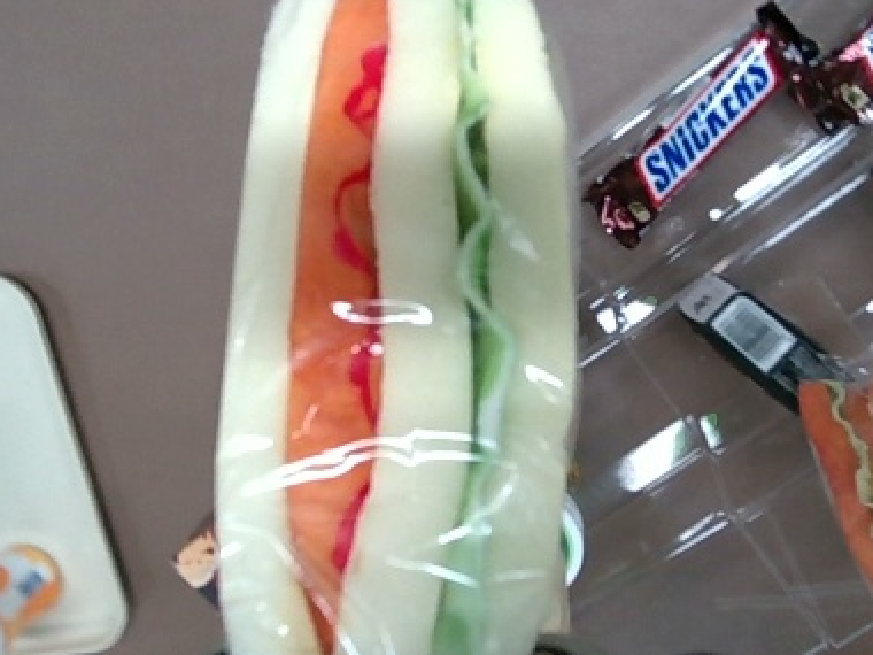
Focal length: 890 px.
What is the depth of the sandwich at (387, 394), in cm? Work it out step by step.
True size ≈ 5.0 cm
Edges: (224, 382), (572, 408)
Apparent size = sqrt((572 - 224)^2 + (408 - 382)^2) = 349 px
Distance = focal length * true size / apparent size = 890 * 5.0 / 349 = 12.8 cm
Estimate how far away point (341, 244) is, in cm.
13.3
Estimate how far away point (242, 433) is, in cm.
12.4
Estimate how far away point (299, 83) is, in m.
0.14
